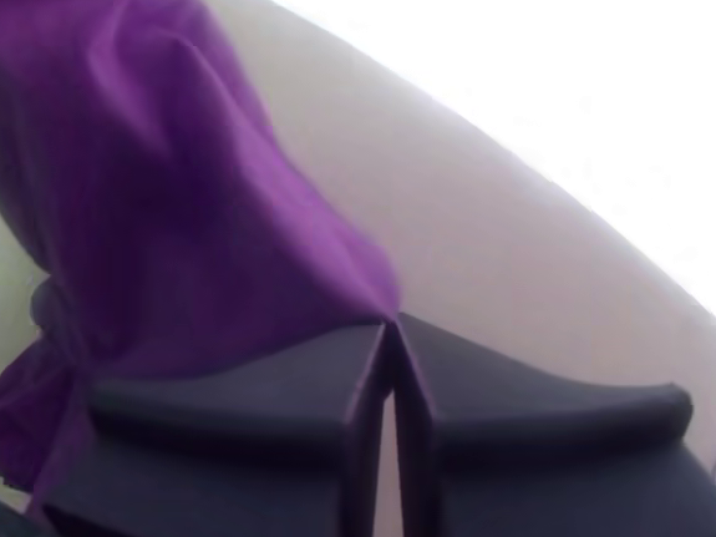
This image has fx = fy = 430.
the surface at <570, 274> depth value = 331 mm
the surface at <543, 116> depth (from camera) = 564 mm
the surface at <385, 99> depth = 382 mm
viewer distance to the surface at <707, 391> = 300 mm
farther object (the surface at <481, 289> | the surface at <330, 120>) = The surface at <330, 120>
